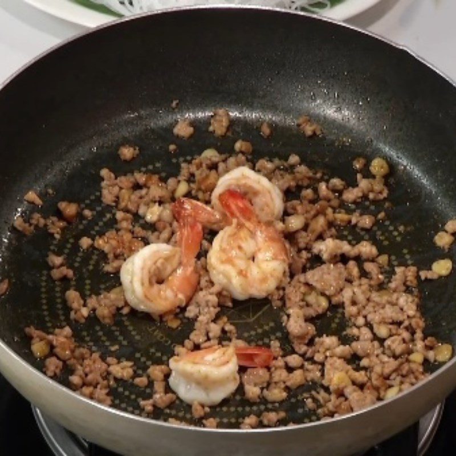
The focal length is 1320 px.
Please work out how wide the shrimp at <247, 252> is.
(1) 2.8 in
(2) 0.8 in
(3) 5.3 in
(4) 1.5 in
Answer: (4) 1.5 in
So how long's the pink shrimp tail at <198, 213>?
(1) 2.1 in
(2) 0.6 in
(3) 1.1 in
(4) 4.0 in
Answer: (3) 1.1 in
How far is the shrimp at <247, 252> from the pink shrimp tail at <198, 213>?
(1) 0.9 in
(2) 0.3 in
(3) 0.5 in
(4) 1.5 in
Answer: (4) 1.5 in
